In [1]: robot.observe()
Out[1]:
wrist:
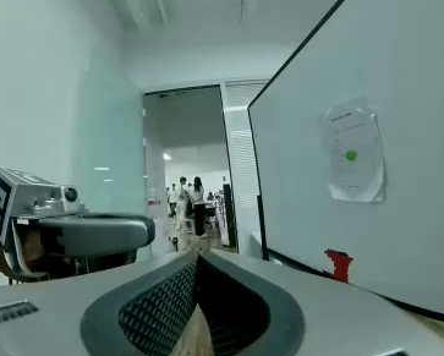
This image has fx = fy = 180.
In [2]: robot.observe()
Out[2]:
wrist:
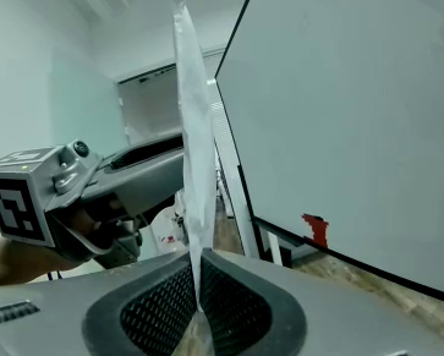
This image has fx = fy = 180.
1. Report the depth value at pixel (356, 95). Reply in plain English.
1.0 ft.
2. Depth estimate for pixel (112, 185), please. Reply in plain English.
About 0.4 ft from the camera.
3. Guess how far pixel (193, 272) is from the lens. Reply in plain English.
About 0.3 ft from the camera.
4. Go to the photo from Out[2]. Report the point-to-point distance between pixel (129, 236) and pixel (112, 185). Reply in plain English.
Best guess: 0.2 ft.
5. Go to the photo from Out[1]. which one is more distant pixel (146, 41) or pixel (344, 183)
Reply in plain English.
Pixel (146, 41) is the more distant one.
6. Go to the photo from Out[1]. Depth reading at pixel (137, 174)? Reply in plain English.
It's roughly 5.5 ft from the lens.
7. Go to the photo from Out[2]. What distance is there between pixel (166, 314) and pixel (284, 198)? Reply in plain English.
Approximately 2.1 ft.
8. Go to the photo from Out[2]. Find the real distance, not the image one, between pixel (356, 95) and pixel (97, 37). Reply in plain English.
About 9.0 ft, straight-line.
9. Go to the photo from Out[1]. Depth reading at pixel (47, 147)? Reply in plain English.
About 2.6 ft from the camera.
